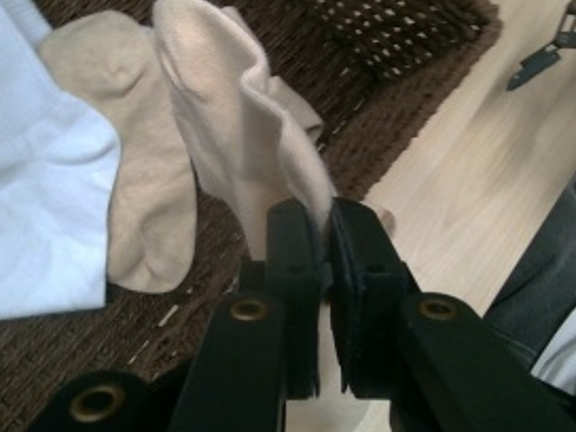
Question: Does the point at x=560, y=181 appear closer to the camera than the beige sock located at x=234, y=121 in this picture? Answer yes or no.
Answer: No.

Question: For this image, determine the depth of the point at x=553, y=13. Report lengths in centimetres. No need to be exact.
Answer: 41 centimetres.

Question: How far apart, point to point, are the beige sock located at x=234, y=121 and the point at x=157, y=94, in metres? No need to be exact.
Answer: 0.16 metres.

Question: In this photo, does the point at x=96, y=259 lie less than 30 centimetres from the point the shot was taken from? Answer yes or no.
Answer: Yes.

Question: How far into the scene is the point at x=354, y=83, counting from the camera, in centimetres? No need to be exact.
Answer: 33 centimetres.

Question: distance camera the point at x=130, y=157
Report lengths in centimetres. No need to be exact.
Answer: 27 centimetres.

